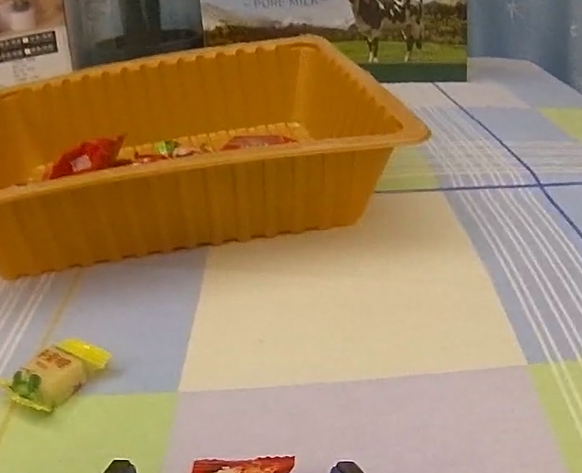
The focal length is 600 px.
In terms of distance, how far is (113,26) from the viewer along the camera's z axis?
0.577 metres

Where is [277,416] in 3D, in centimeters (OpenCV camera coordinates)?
(-0.4, 6.8, 22.3)

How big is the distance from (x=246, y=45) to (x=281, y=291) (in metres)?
0.243

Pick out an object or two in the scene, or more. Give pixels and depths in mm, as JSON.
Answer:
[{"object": "yellow-green candy", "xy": [58, 375], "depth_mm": 230}, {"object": "orange tray", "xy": [168, 221], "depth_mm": 316}]

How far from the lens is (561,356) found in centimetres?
24.4

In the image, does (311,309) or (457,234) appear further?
(457,234)

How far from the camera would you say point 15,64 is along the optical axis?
0.586 meters

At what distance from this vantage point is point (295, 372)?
245 mm

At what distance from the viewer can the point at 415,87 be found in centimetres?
60.2

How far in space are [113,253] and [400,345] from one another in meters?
0.163

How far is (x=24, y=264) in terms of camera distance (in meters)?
0.314

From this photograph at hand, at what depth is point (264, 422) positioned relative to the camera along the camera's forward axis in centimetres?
22.0

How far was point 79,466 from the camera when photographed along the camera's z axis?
201mm

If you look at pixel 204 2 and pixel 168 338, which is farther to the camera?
pixel 204 2

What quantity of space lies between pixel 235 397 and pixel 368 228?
0.148 metres

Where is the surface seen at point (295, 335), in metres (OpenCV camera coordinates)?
(0.002, 0.043, 0.266)

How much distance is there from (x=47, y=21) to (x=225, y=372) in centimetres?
48.6
